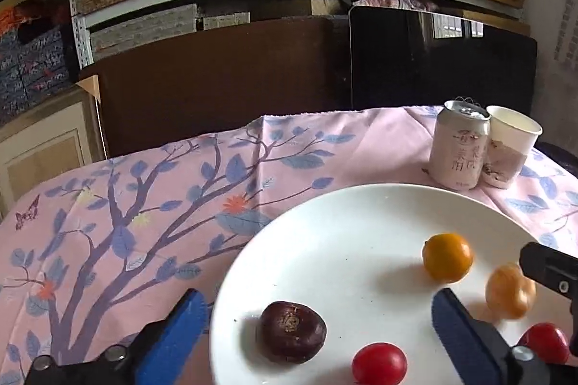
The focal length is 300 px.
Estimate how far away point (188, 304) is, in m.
0.097
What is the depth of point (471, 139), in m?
0.272
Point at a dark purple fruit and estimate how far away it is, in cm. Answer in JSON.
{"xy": [293, 331], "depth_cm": 16.2}
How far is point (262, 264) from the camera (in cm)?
20.7
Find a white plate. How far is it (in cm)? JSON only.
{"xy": [323, 232], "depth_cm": 24.1}
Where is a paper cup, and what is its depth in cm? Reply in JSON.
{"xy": [510, 145], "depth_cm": 27.5}
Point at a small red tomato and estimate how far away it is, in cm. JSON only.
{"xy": [379, 365], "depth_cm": 14.1}
